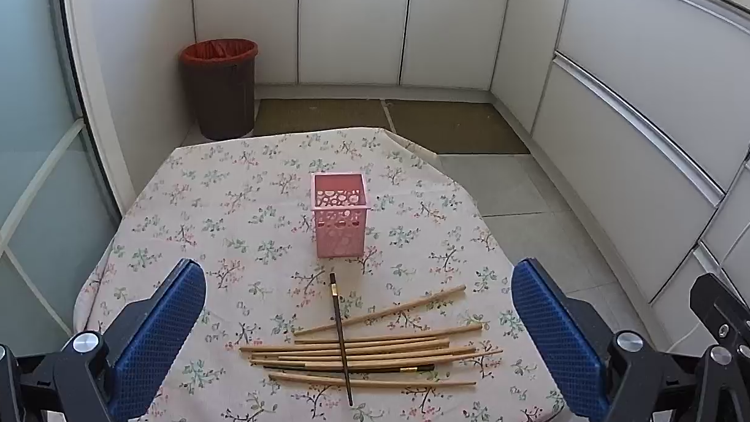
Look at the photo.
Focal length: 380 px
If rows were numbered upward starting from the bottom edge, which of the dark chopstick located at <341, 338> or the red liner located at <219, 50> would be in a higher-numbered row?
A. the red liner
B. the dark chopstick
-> A.
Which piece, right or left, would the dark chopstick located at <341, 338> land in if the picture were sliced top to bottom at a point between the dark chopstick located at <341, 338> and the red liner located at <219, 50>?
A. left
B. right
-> B.
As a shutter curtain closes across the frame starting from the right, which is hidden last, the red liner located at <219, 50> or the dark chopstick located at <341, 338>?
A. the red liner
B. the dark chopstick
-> A.
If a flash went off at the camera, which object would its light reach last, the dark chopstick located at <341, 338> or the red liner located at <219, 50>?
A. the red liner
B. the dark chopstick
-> A.
